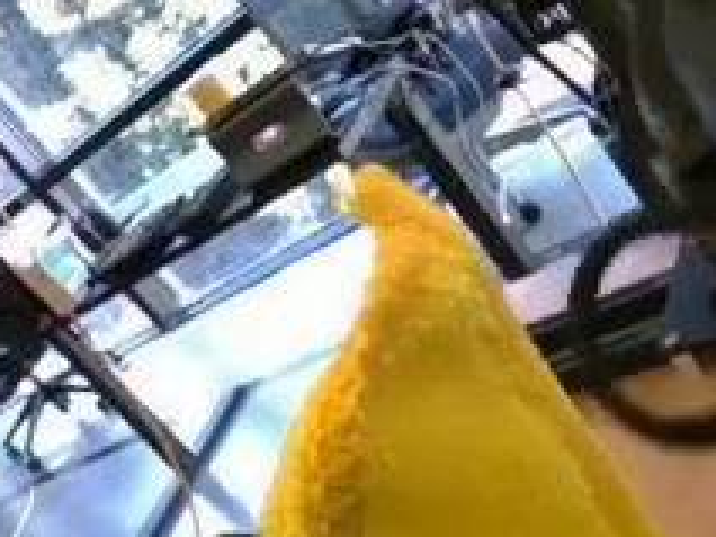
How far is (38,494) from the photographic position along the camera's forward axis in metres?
4.310

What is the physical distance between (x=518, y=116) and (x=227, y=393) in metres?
1.487

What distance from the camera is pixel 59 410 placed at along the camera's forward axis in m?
4.677

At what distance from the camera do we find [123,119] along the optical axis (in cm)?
405.2

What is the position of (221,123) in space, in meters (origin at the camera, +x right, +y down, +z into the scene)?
(-0.281, -0.287, 2.219)

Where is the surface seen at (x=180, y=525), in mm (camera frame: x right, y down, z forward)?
(-533, 768, 3186)

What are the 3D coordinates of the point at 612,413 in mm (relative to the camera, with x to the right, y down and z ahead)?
(154, 91, 698)

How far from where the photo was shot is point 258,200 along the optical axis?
2.222m

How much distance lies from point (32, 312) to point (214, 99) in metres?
0.794

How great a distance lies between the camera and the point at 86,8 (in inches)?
154.36

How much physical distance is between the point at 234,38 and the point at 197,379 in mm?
1232

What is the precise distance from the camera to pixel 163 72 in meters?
3.957

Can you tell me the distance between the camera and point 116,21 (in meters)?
3.926

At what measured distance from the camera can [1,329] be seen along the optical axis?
2.752 meters

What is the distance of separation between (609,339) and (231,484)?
256.1cm

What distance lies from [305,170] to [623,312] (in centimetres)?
142.4

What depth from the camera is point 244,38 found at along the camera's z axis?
3.844 m
